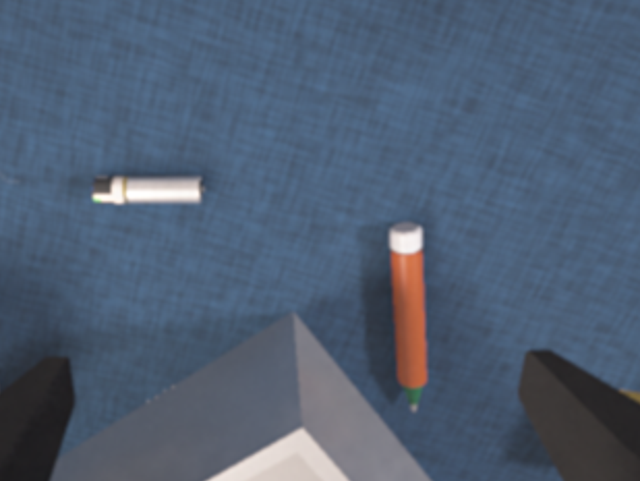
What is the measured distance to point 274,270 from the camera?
0.260 m

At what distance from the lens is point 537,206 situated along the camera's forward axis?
259mm

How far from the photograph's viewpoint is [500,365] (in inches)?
11.40

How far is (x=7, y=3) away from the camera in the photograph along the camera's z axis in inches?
8.14

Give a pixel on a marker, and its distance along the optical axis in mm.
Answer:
(409, 309), 259 mm

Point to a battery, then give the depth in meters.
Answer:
[148,189], 0.230 meters

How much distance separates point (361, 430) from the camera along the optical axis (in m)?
0.257
